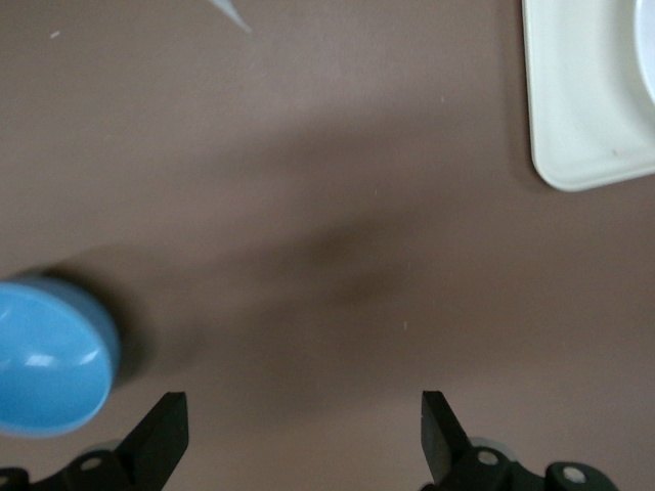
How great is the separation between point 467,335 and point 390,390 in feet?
0.296

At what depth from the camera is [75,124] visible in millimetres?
292

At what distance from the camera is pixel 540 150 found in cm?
30.5

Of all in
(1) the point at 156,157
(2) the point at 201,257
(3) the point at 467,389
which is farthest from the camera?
(3) the point at 467,389

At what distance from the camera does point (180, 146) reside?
300 millimetres

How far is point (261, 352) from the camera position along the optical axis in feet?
1.190

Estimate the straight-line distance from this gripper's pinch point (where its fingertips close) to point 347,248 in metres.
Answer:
0.180

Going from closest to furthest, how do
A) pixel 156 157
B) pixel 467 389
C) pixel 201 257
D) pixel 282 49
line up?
1. pixel 282 49
2. pixel 156 157
3. pixel 201 257
4. pixel 467 389

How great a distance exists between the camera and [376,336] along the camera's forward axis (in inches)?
14.15

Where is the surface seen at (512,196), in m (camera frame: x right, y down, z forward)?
(0.146, -0.043, 0.319)

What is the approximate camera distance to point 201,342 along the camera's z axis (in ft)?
1.174

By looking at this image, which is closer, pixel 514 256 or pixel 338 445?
pixel 514 256

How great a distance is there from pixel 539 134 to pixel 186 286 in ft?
1.017

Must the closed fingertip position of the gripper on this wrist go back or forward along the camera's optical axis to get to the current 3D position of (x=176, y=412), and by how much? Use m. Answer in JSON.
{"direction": "back", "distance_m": 0.024}

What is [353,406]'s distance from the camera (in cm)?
38.6

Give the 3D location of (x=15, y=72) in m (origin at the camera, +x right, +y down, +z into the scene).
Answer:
(-0.223, -0.126, 0.280)

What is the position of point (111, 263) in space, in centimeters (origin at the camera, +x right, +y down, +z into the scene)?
(-18.4, 1.1, 33.0)

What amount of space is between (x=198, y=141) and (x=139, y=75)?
0.195 ft

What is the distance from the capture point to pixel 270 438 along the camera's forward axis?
39.7cm

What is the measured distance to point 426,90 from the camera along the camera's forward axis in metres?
0.290

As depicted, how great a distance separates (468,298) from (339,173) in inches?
6.23

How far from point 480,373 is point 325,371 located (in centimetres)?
14.7

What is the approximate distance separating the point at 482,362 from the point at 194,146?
0.316 m

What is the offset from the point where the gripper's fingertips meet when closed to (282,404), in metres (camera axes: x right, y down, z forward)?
(-0.036, 0.088, 0.219)

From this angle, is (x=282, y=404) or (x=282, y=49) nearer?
(x=282, y=49)

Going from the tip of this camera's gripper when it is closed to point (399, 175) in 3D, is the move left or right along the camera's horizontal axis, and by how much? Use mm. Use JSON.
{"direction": "right", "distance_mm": 64}

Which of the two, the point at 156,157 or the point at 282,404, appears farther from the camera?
the point at 282,404
